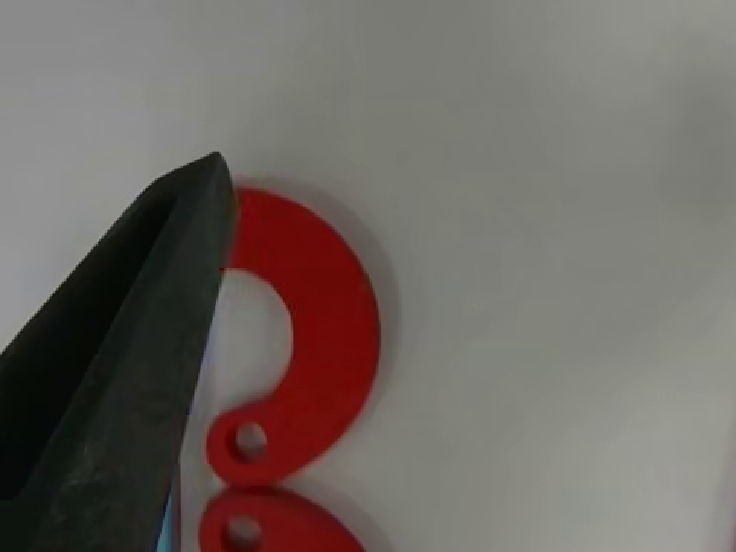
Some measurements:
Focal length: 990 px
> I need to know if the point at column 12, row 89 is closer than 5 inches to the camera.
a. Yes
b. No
b. No
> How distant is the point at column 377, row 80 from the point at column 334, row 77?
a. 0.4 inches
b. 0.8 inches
a. 0.4 inches
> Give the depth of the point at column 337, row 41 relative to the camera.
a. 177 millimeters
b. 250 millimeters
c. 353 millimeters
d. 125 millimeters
b. 250 millimeters
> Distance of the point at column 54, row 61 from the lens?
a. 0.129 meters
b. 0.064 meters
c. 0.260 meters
c. 0.260 meters
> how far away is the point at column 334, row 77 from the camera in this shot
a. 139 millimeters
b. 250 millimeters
b. 250 millimeters
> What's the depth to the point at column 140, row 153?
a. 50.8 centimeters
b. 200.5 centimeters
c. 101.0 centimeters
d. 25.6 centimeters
d. 25.6 centimeters
